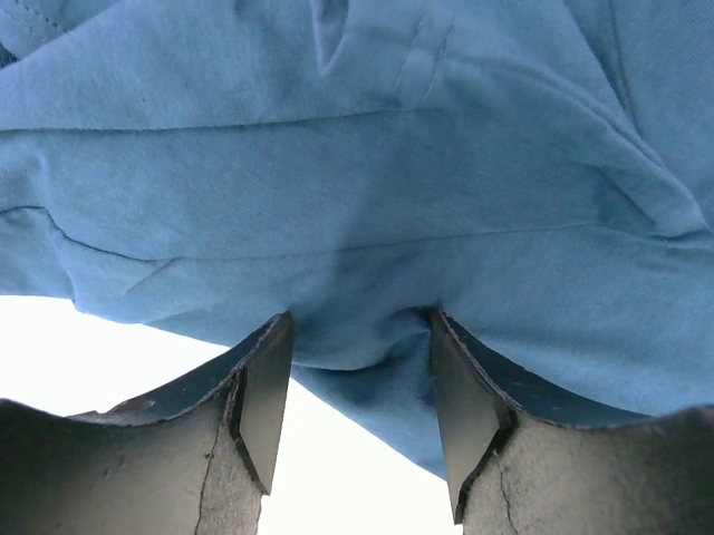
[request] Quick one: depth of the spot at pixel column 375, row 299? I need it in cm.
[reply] 15.0cm
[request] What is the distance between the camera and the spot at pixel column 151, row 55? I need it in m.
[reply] 0.120m
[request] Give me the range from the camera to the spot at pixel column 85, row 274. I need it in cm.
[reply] 14.2cm
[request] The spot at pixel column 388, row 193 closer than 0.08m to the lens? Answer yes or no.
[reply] no
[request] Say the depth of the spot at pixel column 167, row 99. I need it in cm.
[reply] 12.4cm
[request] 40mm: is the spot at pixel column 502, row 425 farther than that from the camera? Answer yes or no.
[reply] yes
